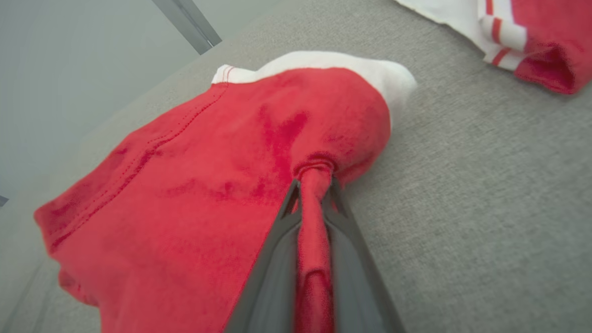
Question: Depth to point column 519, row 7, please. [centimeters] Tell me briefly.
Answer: That's 10.8 cm.

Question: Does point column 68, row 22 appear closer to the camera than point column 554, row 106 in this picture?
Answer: nope

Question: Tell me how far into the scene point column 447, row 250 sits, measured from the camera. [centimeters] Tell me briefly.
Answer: Somewhere near 9.5 cm.

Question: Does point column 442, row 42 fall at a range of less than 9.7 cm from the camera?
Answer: nope

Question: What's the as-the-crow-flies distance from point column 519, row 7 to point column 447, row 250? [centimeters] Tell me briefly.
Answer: Roughly 12.0 cm.

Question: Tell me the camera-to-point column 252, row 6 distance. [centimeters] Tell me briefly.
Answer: Looks like 60.5 cm.

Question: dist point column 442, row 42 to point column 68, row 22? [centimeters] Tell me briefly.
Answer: 78.7 cm

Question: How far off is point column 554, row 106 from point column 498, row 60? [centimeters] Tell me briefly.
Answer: Best guess: 3.3 cm.

